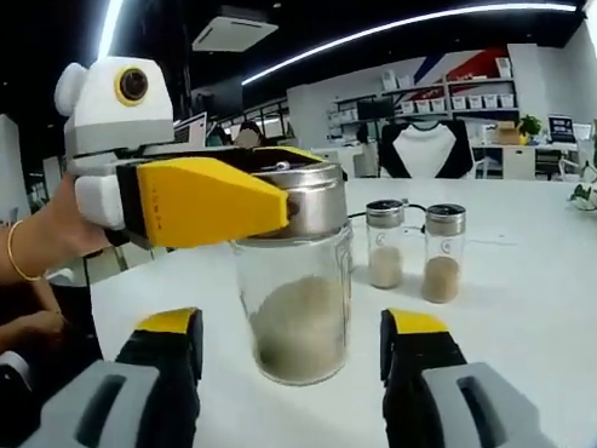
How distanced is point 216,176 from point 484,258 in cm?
46.0

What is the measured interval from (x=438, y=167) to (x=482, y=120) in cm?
390.0

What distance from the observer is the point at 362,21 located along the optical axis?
301.2cm

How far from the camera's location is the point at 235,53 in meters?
3.75

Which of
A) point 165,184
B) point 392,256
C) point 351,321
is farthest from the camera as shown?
point 392,256

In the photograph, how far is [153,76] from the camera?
128 millimetres

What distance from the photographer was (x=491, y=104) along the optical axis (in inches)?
124.48

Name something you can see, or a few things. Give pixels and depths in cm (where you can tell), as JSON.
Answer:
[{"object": "seasoning bottle", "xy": [297, 296], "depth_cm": 8.3}, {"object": "white table", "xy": [537, 308]}]

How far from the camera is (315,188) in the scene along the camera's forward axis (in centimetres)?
7.3

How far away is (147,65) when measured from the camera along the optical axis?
122 millimetres

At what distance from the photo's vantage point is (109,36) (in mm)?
1611

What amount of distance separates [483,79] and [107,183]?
5.22 meters

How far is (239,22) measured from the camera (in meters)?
2.22

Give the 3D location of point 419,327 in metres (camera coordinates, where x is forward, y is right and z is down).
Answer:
(0.090, 0.049, 0.044)

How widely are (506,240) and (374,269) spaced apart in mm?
303

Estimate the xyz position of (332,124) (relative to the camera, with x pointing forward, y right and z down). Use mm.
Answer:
(5465, 788, -2267)

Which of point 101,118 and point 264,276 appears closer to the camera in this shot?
point 264,276

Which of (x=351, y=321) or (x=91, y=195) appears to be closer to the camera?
(x=91, y=195)
